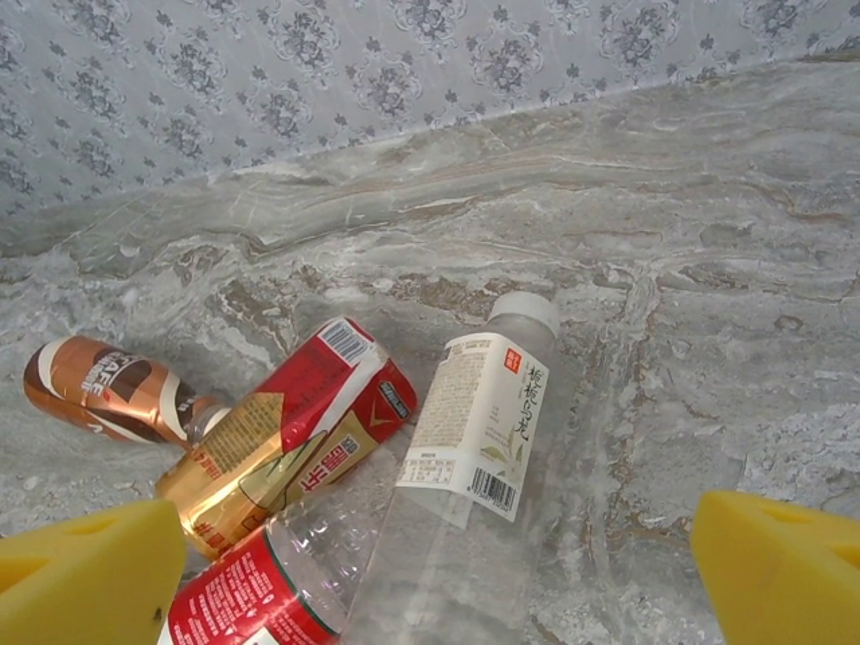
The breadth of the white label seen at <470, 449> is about 5.5 centimeters.
